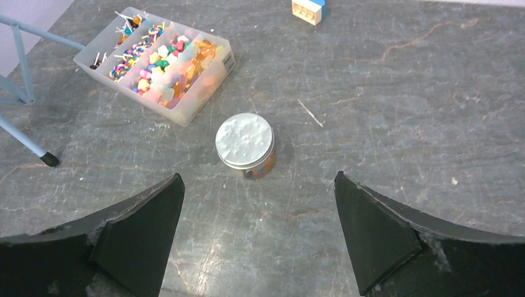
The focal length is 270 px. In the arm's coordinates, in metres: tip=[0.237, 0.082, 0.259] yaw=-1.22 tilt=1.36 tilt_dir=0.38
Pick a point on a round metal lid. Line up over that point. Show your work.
Round metal lid: pixel (245, 137)
Where the gripper would land: (289, 243)
Offset right in the image: about -0.050 m
Offset up in the image: about 0.132 m
Image right, in the arm's axes = (cos(yaw), sin(yaw)) = (cos(-1.22), sin(-1.22)) = (0.344, -0.939)
Image up, in the arm's axes = (-sin(yaw), cos(yaw)) = (0.939, 0.344)
Move = offset right * image right + offset up * image up = -0.050 * (0.344, -0.939) + 0.132 * (0.939, 0.344) = (0.107, 0.092) m
Goal = tip + move = (0.237, 0.082) + (0.107, 0.092) = (0.344, 0.174) m
Distance to move = sqrt(0.107^2 + 0.092^2) = 0.141 m
Lined up before the move (within 0.02 m)? 0.141 >= 0.02, so no
